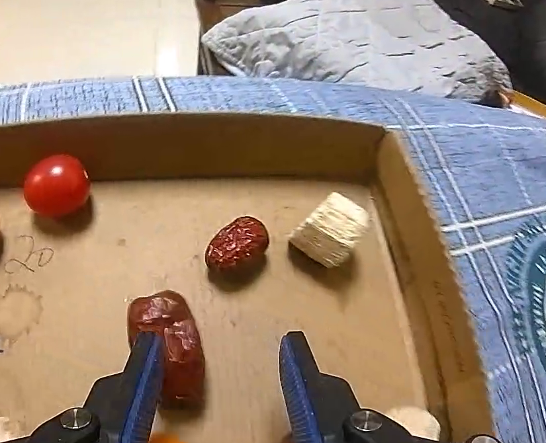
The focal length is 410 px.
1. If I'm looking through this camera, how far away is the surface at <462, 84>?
65.8 centimeters
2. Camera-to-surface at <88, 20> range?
155.5 centimeters
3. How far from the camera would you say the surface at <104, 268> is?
16.4 centimeters
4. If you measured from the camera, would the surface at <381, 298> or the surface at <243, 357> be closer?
The surface at <243, 357>
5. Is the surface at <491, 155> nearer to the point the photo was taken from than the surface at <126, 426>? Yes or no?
No
